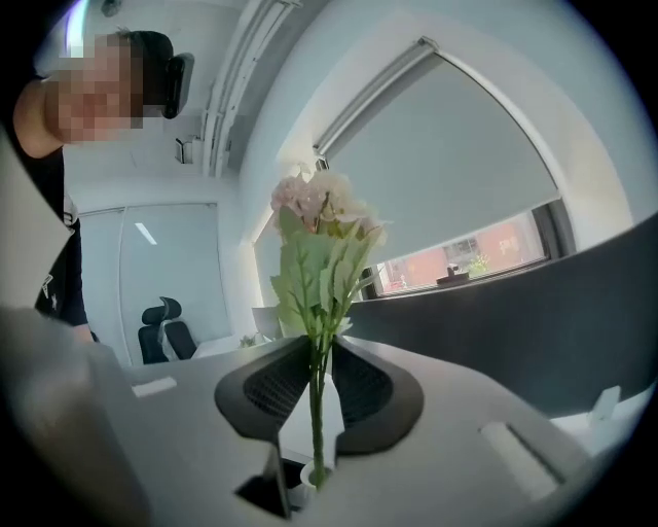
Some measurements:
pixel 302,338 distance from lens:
10.1 centimetres
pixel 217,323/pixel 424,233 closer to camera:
Pixel 424,233
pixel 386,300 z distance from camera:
24.8 centimetres
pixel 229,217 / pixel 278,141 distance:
136.5 centimetres
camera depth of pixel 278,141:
67.9 centimetres
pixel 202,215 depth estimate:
152.5 centimetres
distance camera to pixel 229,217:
167.7 centimetres
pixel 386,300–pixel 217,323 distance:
178.4 centimetres
